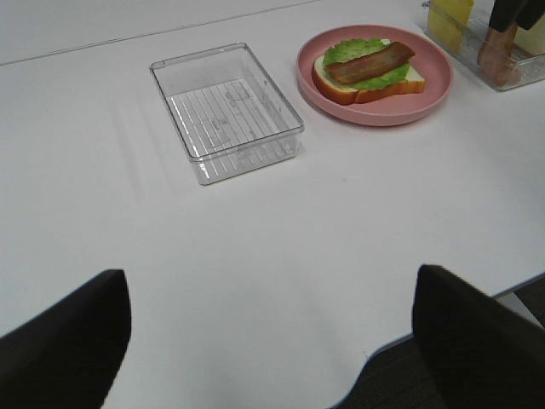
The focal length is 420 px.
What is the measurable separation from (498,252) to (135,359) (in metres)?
0.35

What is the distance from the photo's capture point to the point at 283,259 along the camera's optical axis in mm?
409

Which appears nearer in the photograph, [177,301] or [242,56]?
[177,301]

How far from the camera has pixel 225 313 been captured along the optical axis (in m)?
0.37

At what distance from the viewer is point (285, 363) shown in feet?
1.13

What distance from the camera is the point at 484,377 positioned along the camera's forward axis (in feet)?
0.29

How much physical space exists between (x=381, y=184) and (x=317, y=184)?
0.07 m

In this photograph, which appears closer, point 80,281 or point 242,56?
point 80,281

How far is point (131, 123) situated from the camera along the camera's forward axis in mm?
538

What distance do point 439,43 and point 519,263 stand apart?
15.38 inches

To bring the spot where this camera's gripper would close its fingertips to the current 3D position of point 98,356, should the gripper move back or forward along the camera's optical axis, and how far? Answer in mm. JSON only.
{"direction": "back", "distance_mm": 21}

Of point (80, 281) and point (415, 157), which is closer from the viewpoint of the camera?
point (80, 281)

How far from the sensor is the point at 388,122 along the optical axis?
52.1 centimetres

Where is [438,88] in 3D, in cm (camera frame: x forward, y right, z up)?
(56.3, 22.3, 13.0)

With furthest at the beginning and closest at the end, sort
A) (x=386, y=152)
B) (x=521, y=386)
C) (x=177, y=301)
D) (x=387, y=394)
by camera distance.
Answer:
1. (x=387, y=394)
2. (x=386, y=152)
3. (x=177, y=301)
4. (x=521, y=386)

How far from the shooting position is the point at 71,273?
0.40m

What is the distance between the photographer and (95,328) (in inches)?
3.88

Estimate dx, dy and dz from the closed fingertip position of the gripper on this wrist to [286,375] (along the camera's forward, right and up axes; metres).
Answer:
(0.218, 0.013, -0.120)

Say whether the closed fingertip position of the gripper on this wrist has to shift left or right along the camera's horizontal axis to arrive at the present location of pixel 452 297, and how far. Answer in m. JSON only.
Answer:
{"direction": "right", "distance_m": 0.042}

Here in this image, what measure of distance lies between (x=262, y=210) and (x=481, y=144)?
0.28 meters

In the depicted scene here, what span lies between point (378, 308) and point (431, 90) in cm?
32.8

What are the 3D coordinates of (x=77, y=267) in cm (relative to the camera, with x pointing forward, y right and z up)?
(40.2, -18.3, -7.8)

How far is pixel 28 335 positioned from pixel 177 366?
287mm

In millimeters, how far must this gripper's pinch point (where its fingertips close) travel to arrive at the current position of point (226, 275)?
285

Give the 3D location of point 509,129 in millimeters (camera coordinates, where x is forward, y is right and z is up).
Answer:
(535, 301, 72)

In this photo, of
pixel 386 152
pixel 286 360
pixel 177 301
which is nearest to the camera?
pixel 286 360

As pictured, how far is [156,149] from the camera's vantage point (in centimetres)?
50.8
